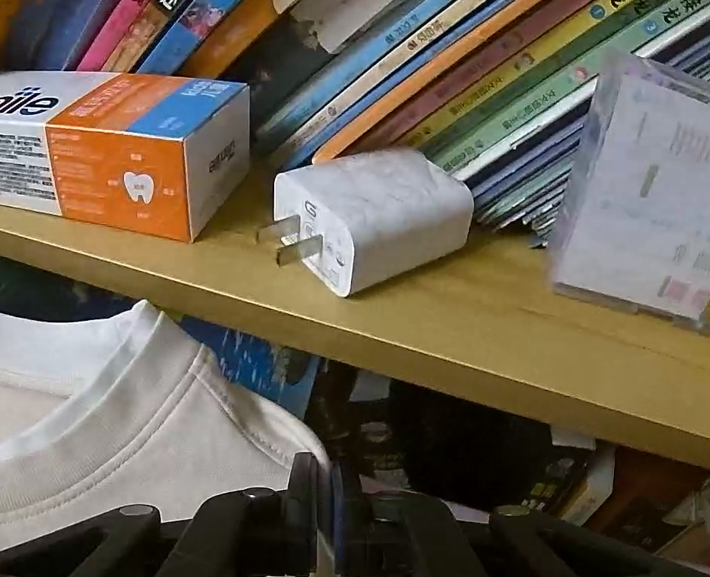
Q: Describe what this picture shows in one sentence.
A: A black gripper is at a cream shirt in front of a wooden shelf that holds a white charger, an orange and white box, a clear case and a row of leaning books.
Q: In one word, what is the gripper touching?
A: Shirt
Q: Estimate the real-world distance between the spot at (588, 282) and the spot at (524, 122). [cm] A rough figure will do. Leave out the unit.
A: 5
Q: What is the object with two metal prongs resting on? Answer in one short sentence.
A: It is resting on a wooden shelf.
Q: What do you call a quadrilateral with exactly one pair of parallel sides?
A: A trapezoid (or trapezium)
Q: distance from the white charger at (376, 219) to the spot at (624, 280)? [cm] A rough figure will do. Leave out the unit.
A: 8
